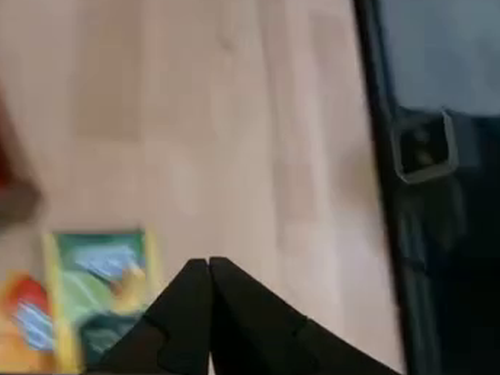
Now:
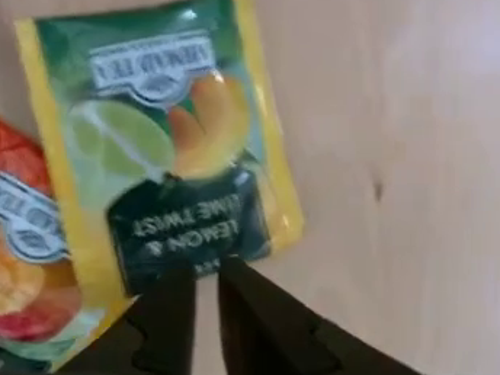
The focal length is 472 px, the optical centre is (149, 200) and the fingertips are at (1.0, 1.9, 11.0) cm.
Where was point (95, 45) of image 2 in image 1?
[81, 247]
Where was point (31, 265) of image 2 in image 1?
[32, 350]
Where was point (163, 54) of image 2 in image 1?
[111, 255]
